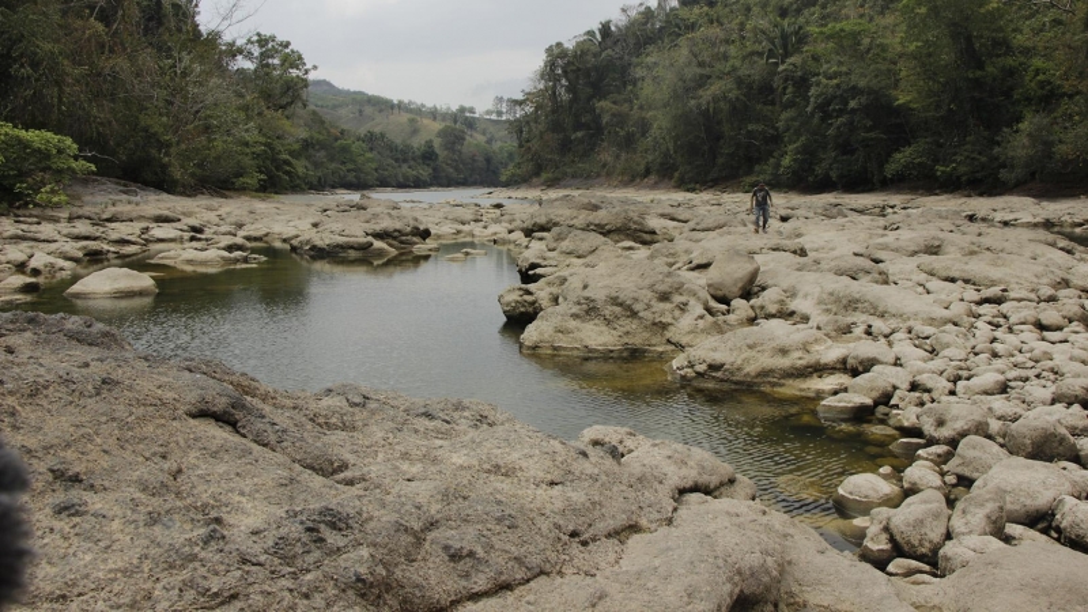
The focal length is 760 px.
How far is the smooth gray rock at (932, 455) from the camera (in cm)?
703.1
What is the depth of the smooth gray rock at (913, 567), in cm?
490.2
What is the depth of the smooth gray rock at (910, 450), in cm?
750.0
